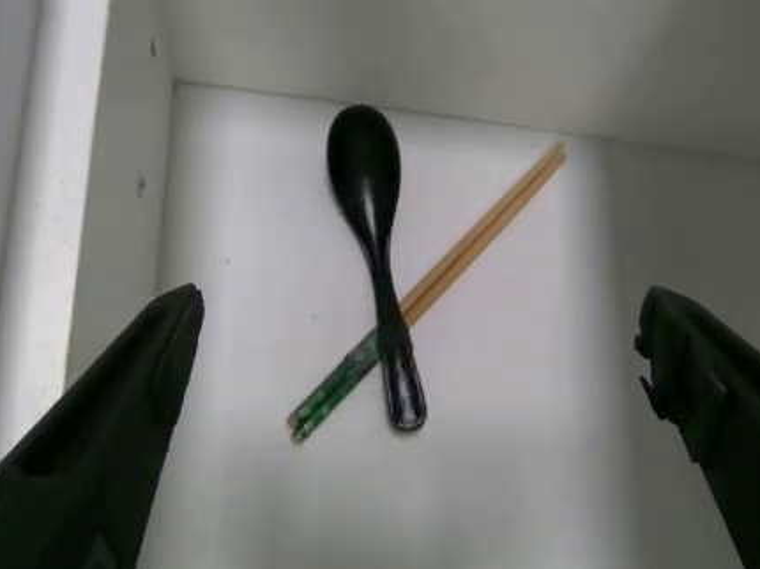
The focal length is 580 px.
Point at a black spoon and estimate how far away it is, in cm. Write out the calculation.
Position in the image: (363, 156)
Edges: (357, 106), (392, 425)
Size in pixels = √((392 - 357)² + (425 - 106)²) = 321 px
Real size ≈ 17.0 cm
Distance = focal length · real size / size in pixels = 580 · 17.0 / 321 = 30.7 cm
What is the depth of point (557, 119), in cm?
33.4
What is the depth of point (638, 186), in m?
0.345
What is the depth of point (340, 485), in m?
0.284
